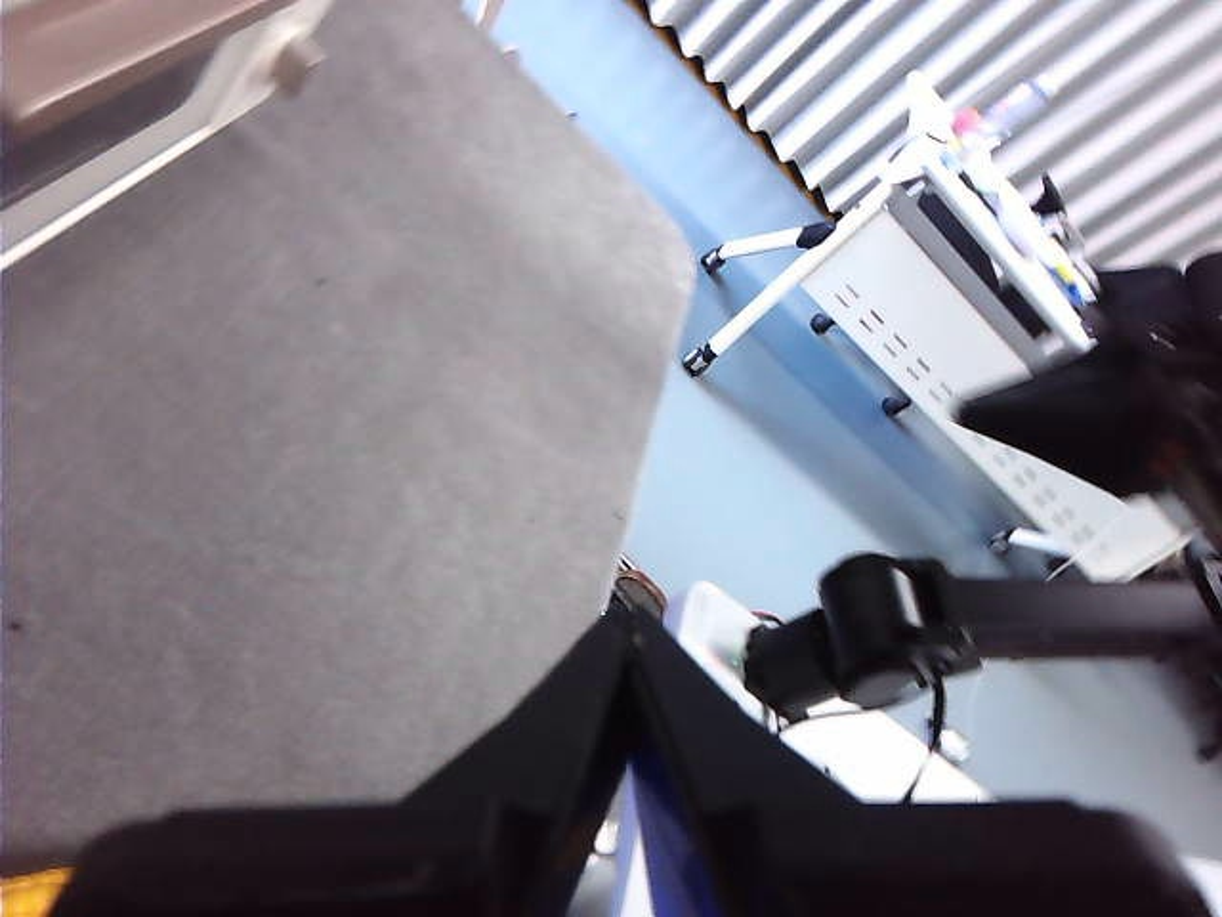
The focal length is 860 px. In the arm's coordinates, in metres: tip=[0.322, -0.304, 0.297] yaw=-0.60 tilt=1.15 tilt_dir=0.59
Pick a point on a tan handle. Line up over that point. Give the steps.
Tan handle: at (73, 52)
Spot straight below the gripper: below the picture
Gap right in the picture ~ -0.110 m
Gap up in the picture ~ 0.163 m
Picture right, in the arm's axes = (cos(yaw), sin(yaw)) = (cos(-0.60), sin(-0.60)) = (0.825, -0.565)
Picture up, in the arm's axes = (-sin(yaw), cos(yaw)) = (0.565, 0.825)
Move = gap right * picture right + gap up * picture up = -0.110 * (0.825, -0.565) + 0.163 * (0.565, 0.825) = (0.001, 0.197) m
Target = tip + move = (0.322, -0.304) + (0.001, 0.197) = (0.323, -0.107) m
Distance to move = sqrt(0.001**2 + 0.197**2) = 0.197 m
Lined up already (within 0.02 m)? 0.197 >= 0.02, so no
